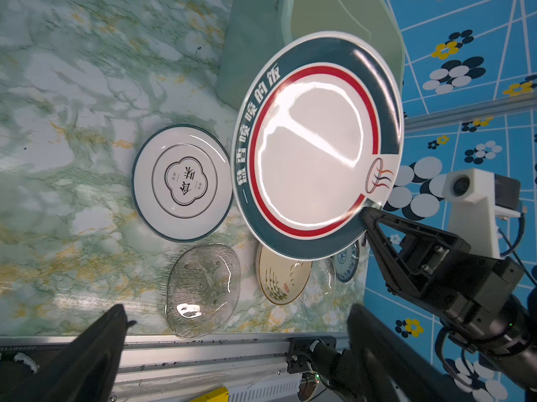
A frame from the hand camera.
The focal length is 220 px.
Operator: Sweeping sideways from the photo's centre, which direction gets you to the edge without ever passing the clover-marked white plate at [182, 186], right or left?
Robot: right
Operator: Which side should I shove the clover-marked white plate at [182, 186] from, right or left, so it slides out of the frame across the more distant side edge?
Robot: left
